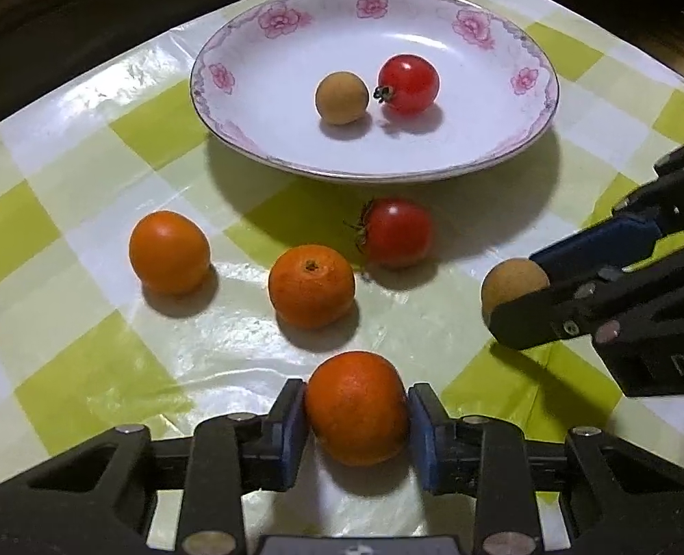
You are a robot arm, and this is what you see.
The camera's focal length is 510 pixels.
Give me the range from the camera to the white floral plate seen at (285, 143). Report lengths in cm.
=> The depth is 23.5 cm.
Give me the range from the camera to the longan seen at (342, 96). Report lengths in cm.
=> The depth is 23.0 cm.
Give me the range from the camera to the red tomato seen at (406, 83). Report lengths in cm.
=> The depth is 23.1 cm.
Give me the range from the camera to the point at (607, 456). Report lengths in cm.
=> The depth is 8.3 cm.
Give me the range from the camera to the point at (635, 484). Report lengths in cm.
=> The depth is 7.6 cm.
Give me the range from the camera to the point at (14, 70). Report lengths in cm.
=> The depth is 25.7 cm.
